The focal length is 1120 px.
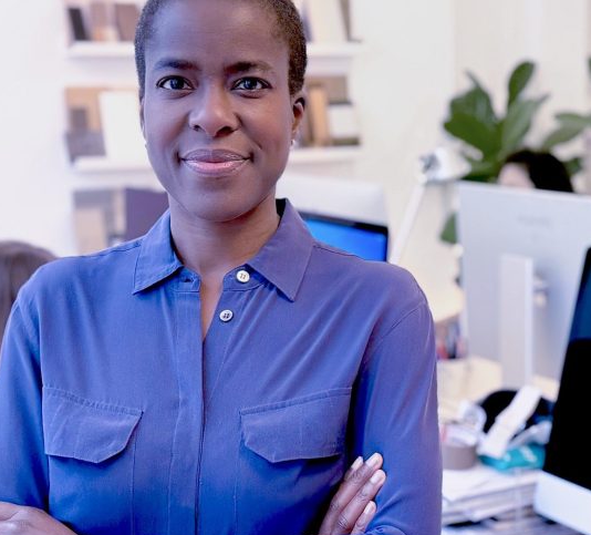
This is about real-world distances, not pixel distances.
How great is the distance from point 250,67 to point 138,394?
36cm

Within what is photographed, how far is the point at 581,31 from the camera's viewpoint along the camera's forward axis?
17.3 feet

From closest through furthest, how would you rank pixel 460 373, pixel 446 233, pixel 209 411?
pixel 209 411, pixel 460 373, pixel 446 233

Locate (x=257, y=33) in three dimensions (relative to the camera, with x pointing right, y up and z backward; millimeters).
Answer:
(-39, 241, -1170)

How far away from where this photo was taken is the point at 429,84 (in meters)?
5.19

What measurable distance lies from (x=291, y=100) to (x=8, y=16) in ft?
11.8

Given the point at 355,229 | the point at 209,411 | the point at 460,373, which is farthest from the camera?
the point at 460,373

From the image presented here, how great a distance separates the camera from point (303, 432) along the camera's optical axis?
1159 millimetres

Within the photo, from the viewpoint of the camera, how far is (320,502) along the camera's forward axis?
120 cm

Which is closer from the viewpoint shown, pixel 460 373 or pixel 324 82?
pixel 460 373

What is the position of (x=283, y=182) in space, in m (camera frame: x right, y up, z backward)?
(-0.03, 0.22, -2.86)

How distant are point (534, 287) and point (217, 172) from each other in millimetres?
1553

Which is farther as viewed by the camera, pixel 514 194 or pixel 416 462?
pixel 514 194

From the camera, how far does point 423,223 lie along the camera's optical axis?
5.32m

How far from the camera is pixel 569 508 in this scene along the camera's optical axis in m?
1.80

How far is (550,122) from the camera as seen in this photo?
531 cm

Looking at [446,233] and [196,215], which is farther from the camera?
[446,233]

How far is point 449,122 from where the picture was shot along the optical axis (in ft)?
15.6

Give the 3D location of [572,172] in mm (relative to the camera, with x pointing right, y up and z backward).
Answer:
(1210, 415, -4884)

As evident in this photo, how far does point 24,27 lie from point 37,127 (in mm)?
398

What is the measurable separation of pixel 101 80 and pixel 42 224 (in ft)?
2.09

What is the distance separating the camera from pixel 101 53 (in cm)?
451

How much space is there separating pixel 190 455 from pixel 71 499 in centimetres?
15
